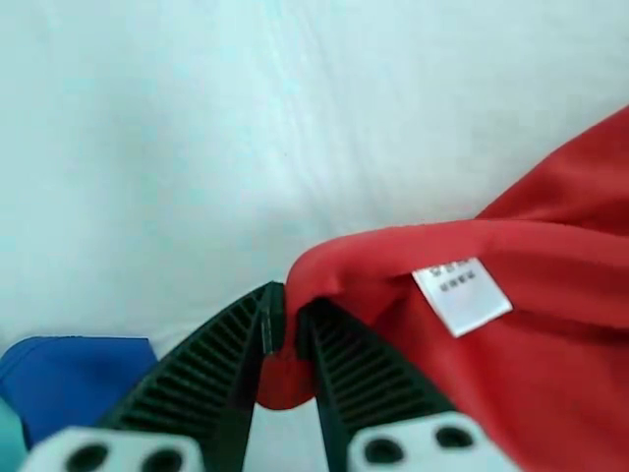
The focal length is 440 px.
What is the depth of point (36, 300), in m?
0.212
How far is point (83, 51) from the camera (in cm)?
19.3
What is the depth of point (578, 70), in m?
0.135
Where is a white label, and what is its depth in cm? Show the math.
Location: (461, 295)
Opposite edges: (445, 265), (483, 324)
Size in the image = √((483 − 445)² + (324 − 265)²) = 70 px
Actual size ≈ 2.2 cm
Depth = focal length × actual size / size in the image = 440 × 2.2 / 70 = 13.8 cm
